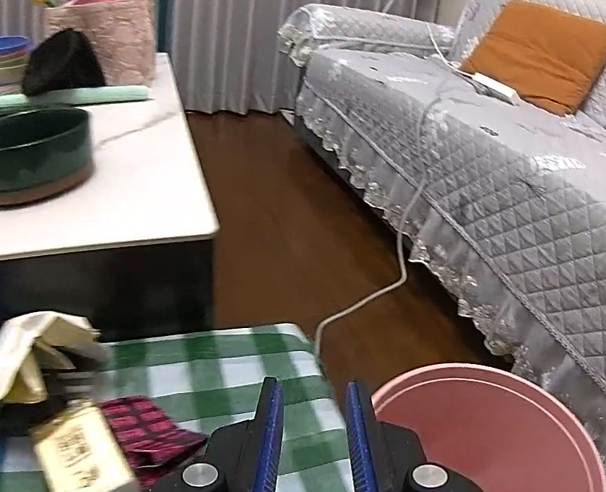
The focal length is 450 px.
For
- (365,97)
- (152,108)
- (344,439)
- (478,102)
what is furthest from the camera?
(365,97)

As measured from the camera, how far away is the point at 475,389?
42.3 centimetres

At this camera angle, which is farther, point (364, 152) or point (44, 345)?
point (364, 152)

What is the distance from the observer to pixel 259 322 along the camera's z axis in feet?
2.896

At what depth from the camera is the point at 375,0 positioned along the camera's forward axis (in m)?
2.045

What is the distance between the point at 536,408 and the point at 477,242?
17.19 inches

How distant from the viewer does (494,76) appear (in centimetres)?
129.5

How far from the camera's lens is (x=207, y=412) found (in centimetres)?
30.6

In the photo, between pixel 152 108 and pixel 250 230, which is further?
pixel 250 230

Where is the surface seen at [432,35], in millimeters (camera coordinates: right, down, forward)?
(533, -894, 1671)

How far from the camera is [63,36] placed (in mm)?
600

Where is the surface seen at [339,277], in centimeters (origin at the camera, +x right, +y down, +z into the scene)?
(8.6, 7.3, 105.2)

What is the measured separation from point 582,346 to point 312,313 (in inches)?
21.26

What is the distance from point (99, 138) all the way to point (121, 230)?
252 mm

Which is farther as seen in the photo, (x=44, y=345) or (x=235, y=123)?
(x=235, y=123)

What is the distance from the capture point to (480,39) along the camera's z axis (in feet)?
4.667

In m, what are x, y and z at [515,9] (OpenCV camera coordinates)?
(0.760, -0.879, 1.325)

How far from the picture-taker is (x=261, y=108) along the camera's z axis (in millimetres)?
2209

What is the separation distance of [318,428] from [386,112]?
918 mm

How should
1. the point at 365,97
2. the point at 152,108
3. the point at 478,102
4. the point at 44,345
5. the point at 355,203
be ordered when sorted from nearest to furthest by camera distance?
the point at 44,345 < the point at 152,108 < the point at 478,102 < the point at 365,97 < the point at 355,203

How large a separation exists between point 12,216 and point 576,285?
0.708 m

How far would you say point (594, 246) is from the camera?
1.767 feet

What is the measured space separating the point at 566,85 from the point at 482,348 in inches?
33.83
